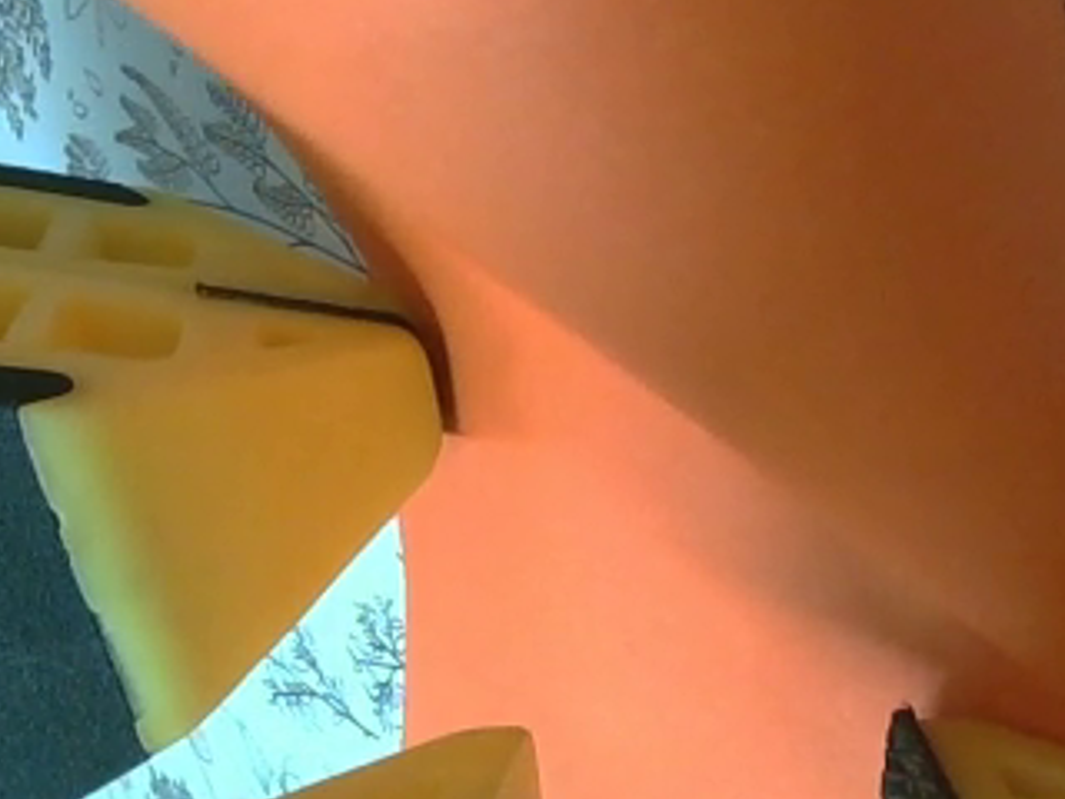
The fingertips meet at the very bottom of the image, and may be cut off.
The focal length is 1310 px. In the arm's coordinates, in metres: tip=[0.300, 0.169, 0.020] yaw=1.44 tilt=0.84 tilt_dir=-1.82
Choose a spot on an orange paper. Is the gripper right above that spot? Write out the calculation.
Orange paper: at (856, 387)
Spot straight below the gripper: (829, 712)
Error right in the image ~ 0.007 m
Error up in the image ~ 0.032 m
Image right, in the arm's axes = (cos(yaw), sin(yaw)) = (cos(1.44), sin(1.44)) = (0.130, 0.991)
Image up, in the arm's axes = (-sin(yaw), cos(yaw)) = (-0.991, 0.130)
Move = error right * image right + error up * image up = 0.007 * (0.130, 0.991) + 0.032 * (-0.991, 0.130) = (-0.031, 0.011) m
Target = tip + move = (0.300, 0.169) + (-0.031, 0.011) = (0.269, 0.180) m
Distance to move = sqrt((-0.031)**2 + 0.011**2) = 0.033 m
Lined up (within 0.02 m)? 0.033 >= 0.02, so no
